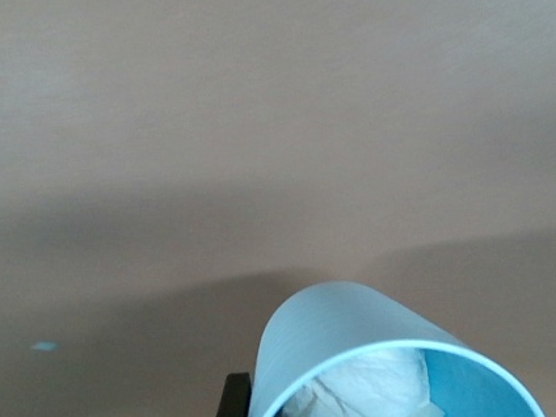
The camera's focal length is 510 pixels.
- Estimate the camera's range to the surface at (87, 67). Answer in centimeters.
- The camera is 23.2 cm from the surface at (87, 67).
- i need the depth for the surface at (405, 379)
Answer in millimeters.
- Maybe 187 mm.
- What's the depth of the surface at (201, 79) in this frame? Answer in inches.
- I'd estimate 9.1 in.
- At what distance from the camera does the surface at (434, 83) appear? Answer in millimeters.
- It's about 225 mm away.
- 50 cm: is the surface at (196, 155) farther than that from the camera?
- nope
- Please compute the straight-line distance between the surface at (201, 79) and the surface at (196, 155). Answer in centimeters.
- Estimated: 3.4 cm.
